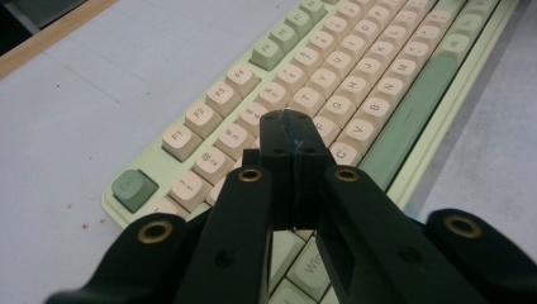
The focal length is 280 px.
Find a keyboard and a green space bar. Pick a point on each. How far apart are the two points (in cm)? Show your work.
Keyboard: at (370, 63), depth ≈ 17.7 cm
Green space bar: at (386, 155), depth ≈ 14.4 cm
Offset in the image plane ≈ 5.9 cm
Depth offset = 17.7 − 14.4 = 3.3 cm
Straight-line distance = √(offset in the image plane² + depth offset²) = √(5.9² + 3.3²) = 6.8 cm
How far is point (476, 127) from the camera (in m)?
0.174
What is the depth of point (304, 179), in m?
0.086
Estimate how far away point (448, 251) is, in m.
0.057
